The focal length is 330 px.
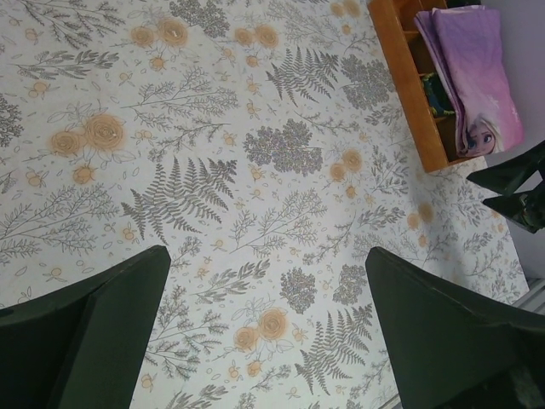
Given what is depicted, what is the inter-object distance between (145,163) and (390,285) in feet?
1.146

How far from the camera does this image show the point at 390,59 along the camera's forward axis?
2.035ft

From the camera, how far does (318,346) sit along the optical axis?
0.458 meters

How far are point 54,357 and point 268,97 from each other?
46.9cm

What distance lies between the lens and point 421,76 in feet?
1.954

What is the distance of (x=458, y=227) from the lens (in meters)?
0.642

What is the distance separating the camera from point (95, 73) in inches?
15.30

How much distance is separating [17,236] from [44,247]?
0.086 feet

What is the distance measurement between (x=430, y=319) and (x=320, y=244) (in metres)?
0.401

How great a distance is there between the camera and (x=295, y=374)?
0.436m

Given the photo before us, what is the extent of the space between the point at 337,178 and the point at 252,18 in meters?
0.281

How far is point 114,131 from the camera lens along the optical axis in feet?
1.270

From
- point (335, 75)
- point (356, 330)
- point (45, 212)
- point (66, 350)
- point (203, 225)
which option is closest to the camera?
point (66, 350)

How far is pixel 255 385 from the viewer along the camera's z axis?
0.409 m

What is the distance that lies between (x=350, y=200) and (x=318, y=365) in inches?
9.77

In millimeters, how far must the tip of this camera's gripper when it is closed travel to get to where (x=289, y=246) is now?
319

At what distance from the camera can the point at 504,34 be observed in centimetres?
69.2

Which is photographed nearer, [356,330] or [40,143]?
[40,143]

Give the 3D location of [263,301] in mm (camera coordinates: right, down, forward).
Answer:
(-14, 120, 433)

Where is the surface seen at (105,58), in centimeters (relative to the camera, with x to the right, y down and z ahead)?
(-20.5, -18.3, 39.7)

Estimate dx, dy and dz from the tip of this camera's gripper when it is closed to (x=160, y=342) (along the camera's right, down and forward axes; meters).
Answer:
(-0.124, 0.131, 0.220)

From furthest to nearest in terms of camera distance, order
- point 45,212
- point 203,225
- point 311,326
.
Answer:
point 311,326 → point 203,225 → point 45,212

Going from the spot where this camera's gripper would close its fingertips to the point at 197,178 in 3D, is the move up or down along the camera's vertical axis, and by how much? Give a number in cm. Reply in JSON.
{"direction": "up", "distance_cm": 5.8}

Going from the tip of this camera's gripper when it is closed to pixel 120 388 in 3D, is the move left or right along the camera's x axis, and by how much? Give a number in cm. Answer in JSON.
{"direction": "left", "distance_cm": 4.5}

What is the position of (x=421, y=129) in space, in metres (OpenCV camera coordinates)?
(0.272, -0.147, 0.607)

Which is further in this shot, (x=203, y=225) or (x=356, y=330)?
(x=356, y=330)
